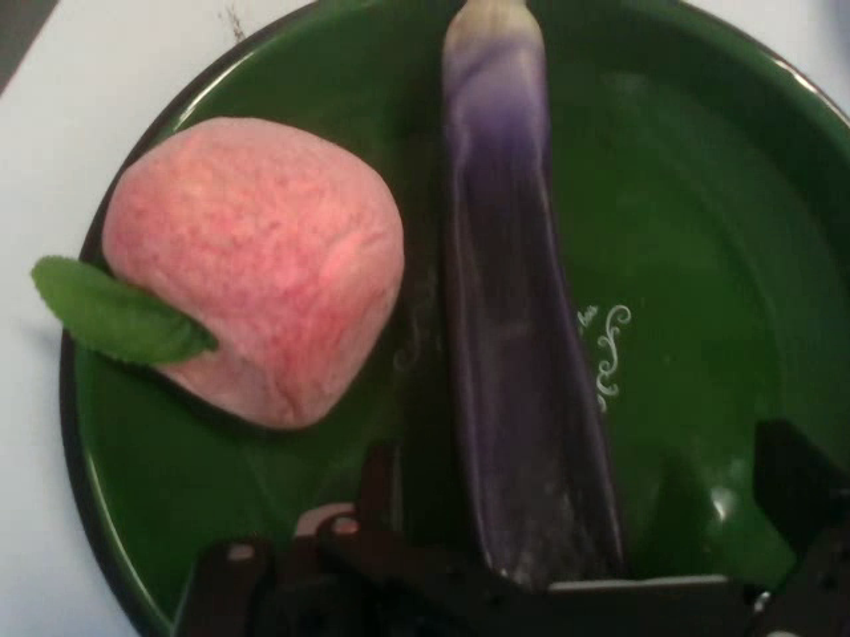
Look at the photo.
In this image, is the peach near (249, 222) narrower than 11 cm? Return JSON.
Answer:
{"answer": true}
The eggplant near (533, 443) and the shared green plate near (704, 155): which one is nearer to the camera? Return JSON.
Answer:
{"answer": "eggplant"}
Taking depth into account, what's the distance between the shared green plate near (704, 155) and the peach near (249, 222), in centimeters? Return JSON.
Answer:
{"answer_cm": 14.5}
